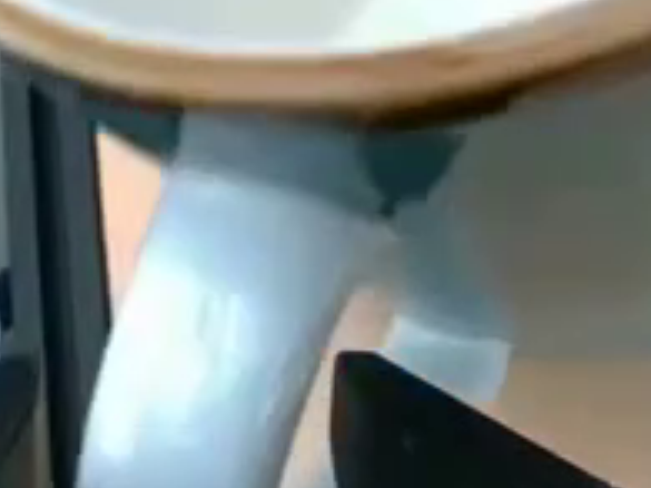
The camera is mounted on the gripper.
Depth estimate for the spot at (x=58, y=386), please. [m]
Answer:
0.190 m
Pick the nearer of the spot at (x=599, y=449) and the spot at (x=225, y=302).
Answer:
the spot at (x=225, y=302)
What is the distance between the camera and the spot at (x=338, y=252)? [m]
Answer:
0.081 m
